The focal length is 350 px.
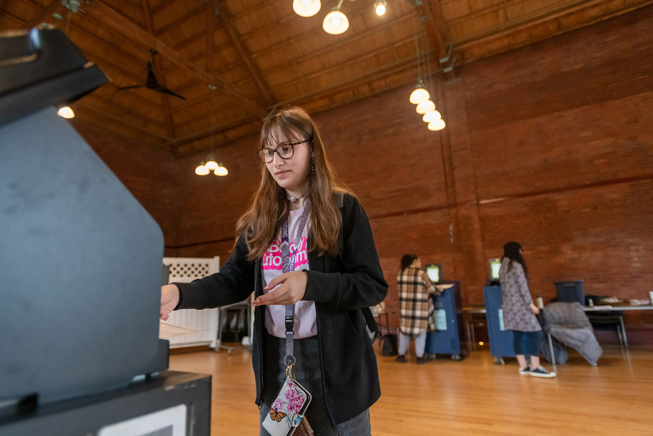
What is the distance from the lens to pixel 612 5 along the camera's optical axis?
5.88 metres

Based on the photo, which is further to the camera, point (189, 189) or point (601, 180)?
point (189, 189)

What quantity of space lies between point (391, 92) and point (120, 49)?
19.8ft

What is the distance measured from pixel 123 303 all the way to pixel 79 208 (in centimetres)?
10

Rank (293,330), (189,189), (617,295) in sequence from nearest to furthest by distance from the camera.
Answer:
(293,330), (617,295), (189,189)

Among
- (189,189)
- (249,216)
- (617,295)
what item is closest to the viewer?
(249,216)

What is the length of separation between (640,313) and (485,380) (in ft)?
11.6

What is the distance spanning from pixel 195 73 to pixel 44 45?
26.4 feet

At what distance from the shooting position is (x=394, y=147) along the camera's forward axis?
7.44 meters

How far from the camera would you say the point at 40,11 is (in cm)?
632

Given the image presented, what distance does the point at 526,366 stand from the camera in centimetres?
394

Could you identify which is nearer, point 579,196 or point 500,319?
point 500,319

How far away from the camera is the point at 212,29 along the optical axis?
749 cm

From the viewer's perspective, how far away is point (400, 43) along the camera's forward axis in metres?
7.05

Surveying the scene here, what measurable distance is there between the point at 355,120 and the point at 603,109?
4518 mm

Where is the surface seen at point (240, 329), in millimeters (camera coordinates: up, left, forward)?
(-2458, 1894, 7766)

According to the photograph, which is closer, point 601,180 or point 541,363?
point 541,363

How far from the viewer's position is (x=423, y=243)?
6891mm

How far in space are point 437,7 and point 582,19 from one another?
248cm

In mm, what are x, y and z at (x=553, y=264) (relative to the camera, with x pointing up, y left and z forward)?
(-768, -3773, 5855)

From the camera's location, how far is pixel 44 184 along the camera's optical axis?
330mm

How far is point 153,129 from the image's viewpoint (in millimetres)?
9805

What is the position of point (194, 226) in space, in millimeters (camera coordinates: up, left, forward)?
(-249, 3700, 9875)
